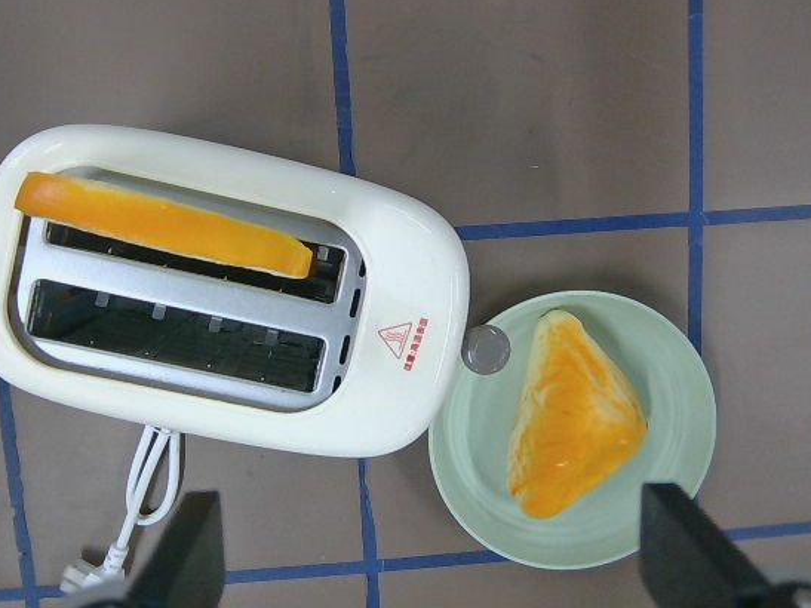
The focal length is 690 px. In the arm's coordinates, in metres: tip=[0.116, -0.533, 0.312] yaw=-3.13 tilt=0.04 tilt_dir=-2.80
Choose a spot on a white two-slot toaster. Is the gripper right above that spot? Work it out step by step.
White two-slot toaster: at (387, 267)
Going straight down, the gripper lands at: (390, 356)
Error right in the image: about -0.001 m
Error up in the image: about 0.040 m
Image right, in the arm's axes = (cos(yaw), sin(yaw)) = (cos(-3.13), sin(-3.13)) = (-1.000, -0.012)
Image up, in the arm's axes = (-sin(yaw), cos(yaw)) = (0.012, -1.000)
Move = error right * image right + error up * image up = -0.001 * (-1.000, -0.012) + 0.040 * (0.012, -1.000) = (0.001, -0.040) m
Goal = tip + move = (0.116, -0.533) + (0.001, -0.040) = (0.117, -0.573) m
Distance to move = sqrt(0.001^2 + (-0.040)^2) = 0.040 m
Lined up (within 0.02 m)? 0.040 >= 0.02, so no
